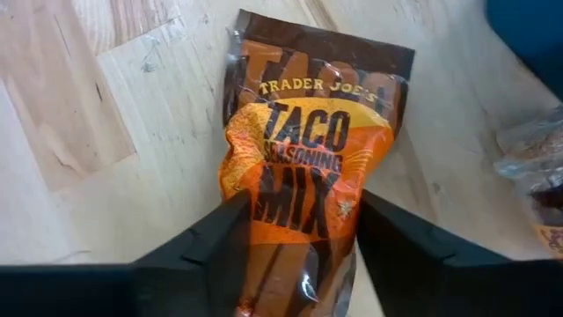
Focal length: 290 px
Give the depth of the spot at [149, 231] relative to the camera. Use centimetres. 11.8 cm
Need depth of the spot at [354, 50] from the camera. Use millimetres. 108 mm
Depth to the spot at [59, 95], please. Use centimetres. 12.1 cm
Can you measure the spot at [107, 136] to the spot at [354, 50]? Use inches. 4.2 in
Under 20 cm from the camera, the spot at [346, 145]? Yep
